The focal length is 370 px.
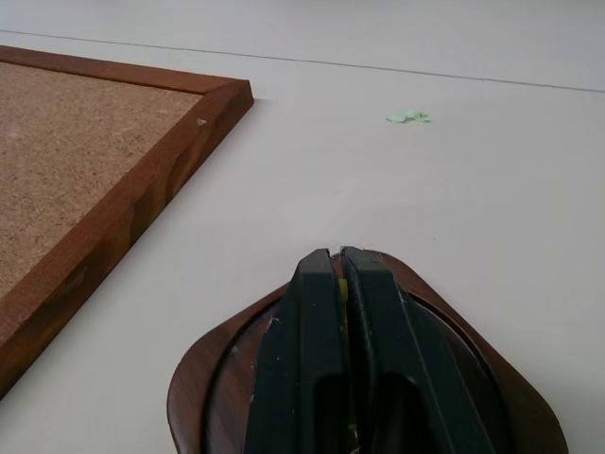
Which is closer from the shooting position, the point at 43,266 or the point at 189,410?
the point at 189,410

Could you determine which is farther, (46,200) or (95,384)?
(46,200)

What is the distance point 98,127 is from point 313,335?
19.3 cm

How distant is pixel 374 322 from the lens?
0.212ft

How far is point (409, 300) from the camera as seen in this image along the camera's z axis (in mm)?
71

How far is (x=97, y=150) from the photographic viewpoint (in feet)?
0.617

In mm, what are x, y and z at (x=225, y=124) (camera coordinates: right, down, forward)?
(-38, -56, 199)

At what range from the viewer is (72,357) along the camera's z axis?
0.128 metres

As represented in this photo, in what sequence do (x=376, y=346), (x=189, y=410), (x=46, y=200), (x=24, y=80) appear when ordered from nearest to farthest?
(x=376, y=346) < (x=189, y=410) < (x=46, y=200) < (x=24, y=80)

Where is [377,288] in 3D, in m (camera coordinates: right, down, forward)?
(0.016, 0.012, 0.072)

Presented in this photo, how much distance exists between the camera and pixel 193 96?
0.209m

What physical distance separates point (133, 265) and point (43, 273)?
32 millimetres

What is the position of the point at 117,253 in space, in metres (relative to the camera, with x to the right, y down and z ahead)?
(-0.074, 0.011, 0.153)

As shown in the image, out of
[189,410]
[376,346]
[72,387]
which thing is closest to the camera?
[376,346]

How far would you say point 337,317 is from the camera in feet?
0.216

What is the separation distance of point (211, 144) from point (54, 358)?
11.7cm

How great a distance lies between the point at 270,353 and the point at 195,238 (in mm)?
107

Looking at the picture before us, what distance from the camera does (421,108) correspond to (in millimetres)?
202

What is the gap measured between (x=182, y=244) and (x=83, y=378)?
0.199 ft

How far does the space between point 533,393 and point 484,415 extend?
0.017m

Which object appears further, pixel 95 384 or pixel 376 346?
pixel 95 384

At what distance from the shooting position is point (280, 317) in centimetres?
6.9

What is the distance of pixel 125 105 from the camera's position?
213 mm
